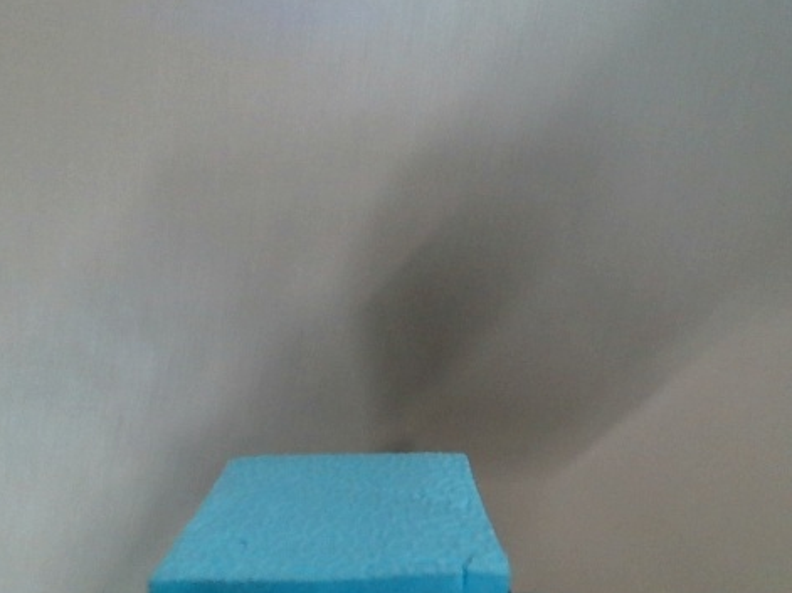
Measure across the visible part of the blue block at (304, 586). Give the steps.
Real size: about 5.6 cm
Endpoints: (150, 586), (508, 586)
Size in the image = 508 - 150 = 358 px
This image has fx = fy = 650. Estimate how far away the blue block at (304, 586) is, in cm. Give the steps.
Distance from the camera = focal length * real size / size in the image = 650 * 5.6 / 358 = 10.2 cm
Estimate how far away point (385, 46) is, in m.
0.176
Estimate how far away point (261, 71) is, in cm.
17.9
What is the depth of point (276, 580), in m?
0.100
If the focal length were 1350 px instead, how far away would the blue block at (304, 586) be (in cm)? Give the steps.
Distance from the camera = focal length * real size / size in the image = 1350 * 5.6 / 358 = 21.1 cm
